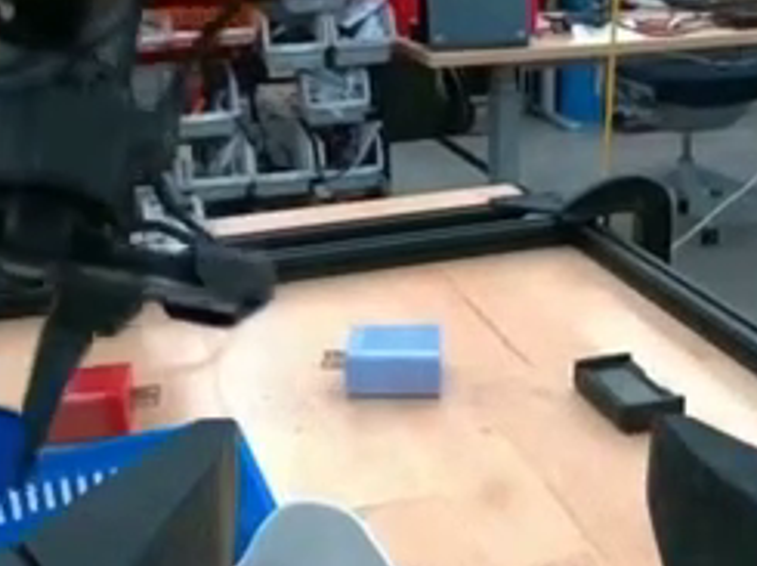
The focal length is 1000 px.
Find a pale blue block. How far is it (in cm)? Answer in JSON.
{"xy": [397, 357], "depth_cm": 55.2}
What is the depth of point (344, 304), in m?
0.690
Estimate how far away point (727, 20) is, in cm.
261.1
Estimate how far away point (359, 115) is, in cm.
229.9
